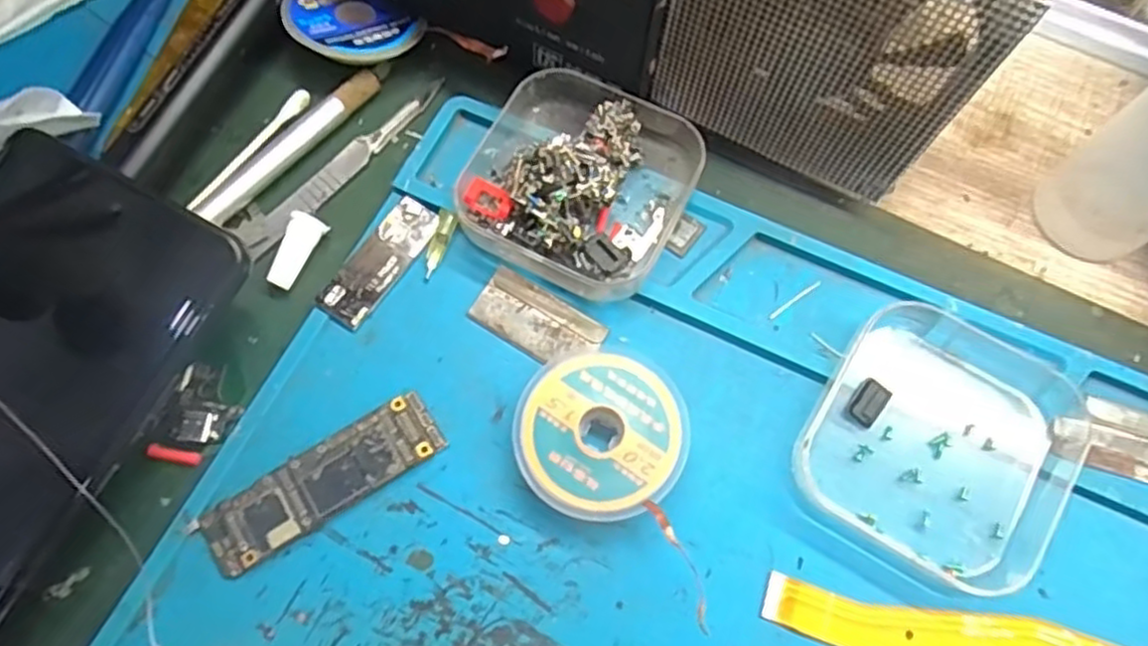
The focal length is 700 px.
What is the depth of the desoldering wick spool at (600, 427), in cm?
19.2
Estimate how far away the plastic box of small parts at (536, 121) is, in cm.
21.4
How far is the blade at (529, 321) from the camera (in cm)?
20.9
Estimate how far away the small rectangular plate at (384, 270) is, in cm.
21.4
